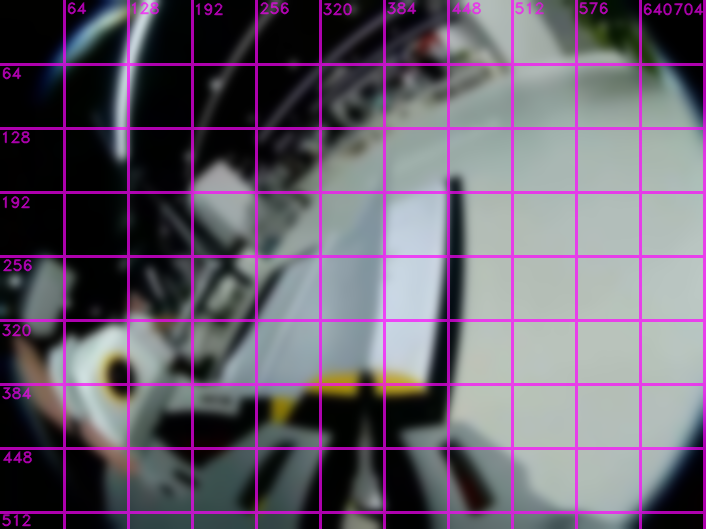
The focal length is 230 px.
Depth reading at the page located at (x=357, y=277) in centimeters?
Approximately 22.9 cm.
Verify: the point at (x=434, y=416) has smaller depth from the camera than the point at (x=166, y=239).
Yes.
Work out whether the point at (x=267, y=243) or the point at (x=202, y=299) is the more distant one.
The point at (x=267, y=243).
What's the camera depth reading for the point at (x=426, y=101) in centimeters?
Approximately 181.4 cm.
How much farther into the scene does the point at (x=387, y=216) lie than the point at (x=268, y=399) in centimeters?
Approximately 16.4 cm.
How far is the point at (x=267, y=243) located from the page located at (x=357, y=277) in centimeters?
Approximately 414.4 cm.
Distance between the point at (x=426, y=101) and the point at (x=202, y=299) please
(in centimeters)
Approximately 242.5 cm.
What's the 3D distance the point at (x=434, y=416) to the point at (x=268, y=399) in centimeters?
Approximately 10.2 cm.
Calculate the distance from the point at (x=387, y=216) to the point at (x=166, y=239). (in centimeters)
Approximately 78.6 cm.
